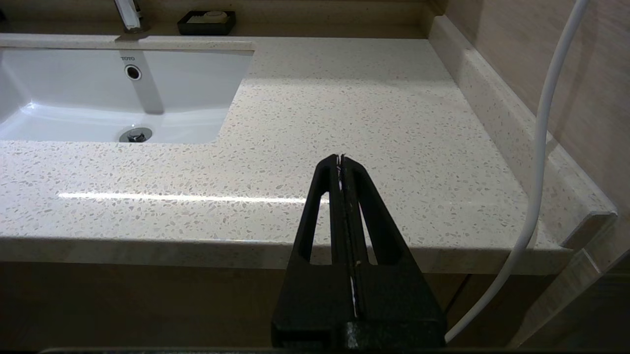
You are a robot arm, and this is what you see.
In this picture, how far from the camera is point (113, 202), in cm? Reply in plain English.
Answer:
Looking through the camera, point (113, 202) is about 27.3 centimetres away.
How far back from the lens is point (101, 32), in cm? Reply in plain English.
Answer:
Point (101, 32) is at a depth of 58.8 centimetres.
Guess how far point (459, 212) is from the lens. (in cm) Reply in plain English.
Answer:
Point (459, 212) lies at roughly 26.1 centimetres from the camera.
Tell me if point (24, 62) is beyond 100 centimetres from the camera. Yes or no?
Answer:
No
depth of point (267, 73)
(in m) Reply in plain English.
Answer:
From where the picture was taken, point (267, 73) is about 0.458 metres away.
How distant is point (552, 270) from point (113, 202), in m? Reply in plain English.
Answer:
The distance separating point (113, 202) and point (552, 270) is roughly 0.370 metres.
